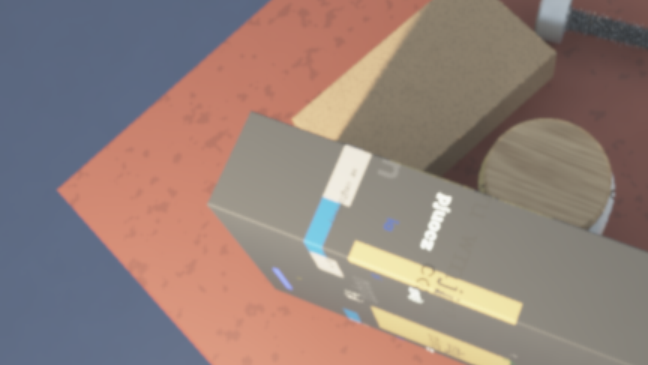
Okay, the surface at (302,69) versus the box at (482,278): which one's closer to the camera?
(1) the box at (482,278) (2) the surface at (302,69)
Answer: (1)
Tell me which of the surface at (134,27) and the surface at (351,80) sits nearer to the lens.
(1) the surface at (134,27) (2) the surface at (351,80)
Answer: (2)
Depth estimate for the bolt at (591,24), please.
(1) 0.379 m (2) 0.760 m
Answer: (2)
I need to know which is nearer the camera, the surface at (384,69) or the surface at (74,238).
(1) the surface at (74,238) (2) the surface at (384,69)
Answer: (2)
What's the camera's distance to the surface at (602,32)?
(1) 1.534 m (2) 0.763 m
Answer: (2)
